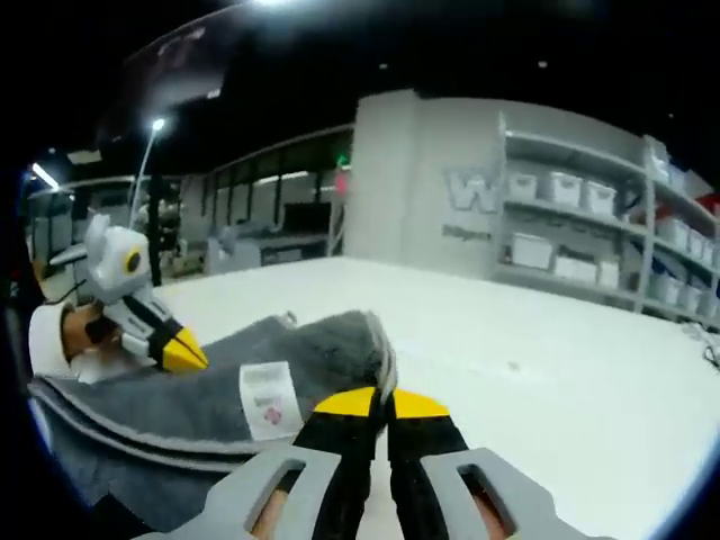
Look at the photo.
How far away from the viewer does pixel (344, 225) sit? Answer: 282.4 centimeters
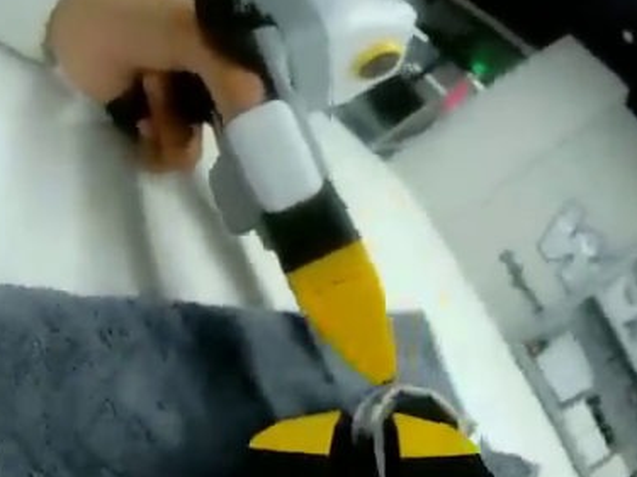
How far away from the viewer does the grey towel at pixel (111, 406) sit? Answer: 8.3 centimeters
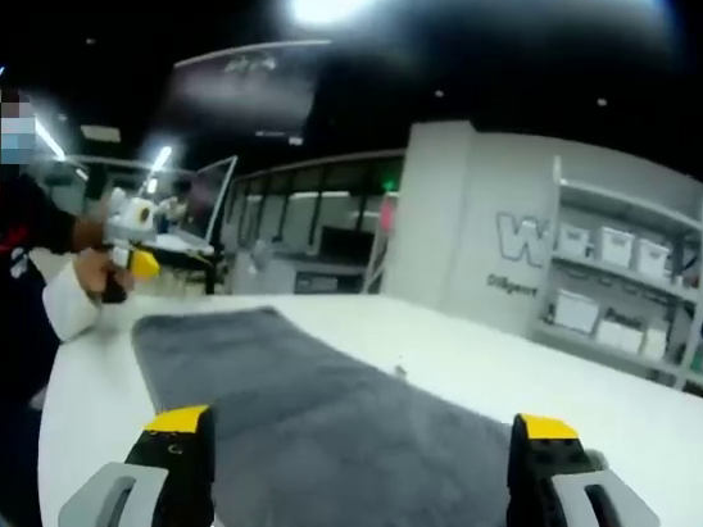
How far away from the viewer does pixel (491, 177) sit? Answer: 241.3 centimeters
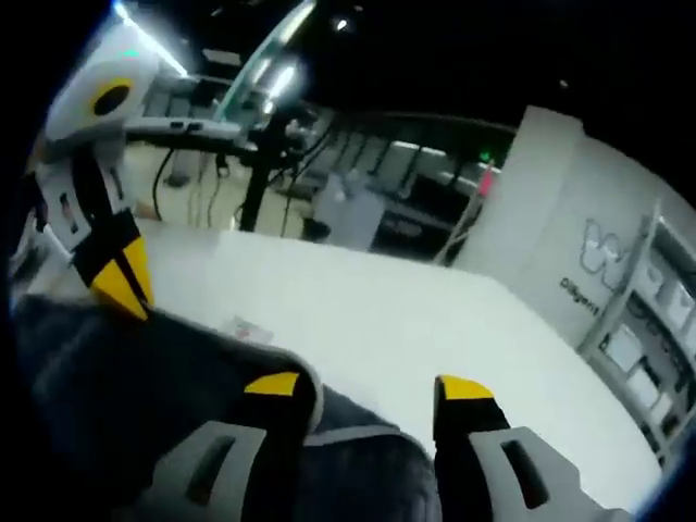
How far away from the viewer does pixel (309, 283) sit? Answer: 25.7 centimeters
